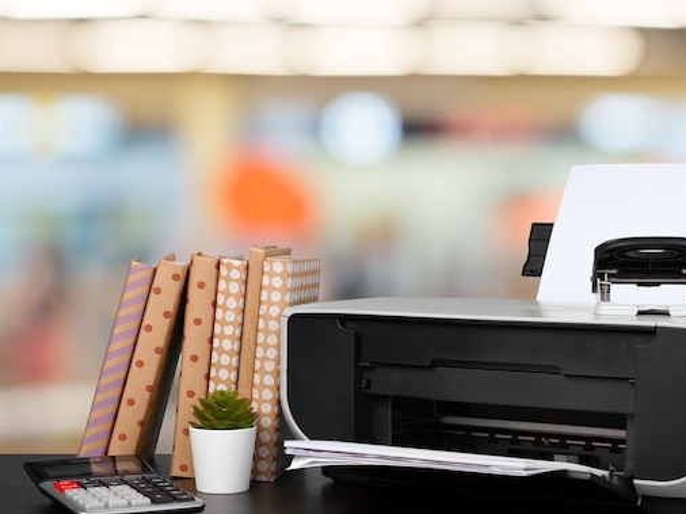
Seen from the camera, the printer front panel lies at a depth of 5.5 feet.
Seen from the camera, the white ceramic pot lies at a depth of 5.8 feet.
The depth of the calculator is 5.5 feet.
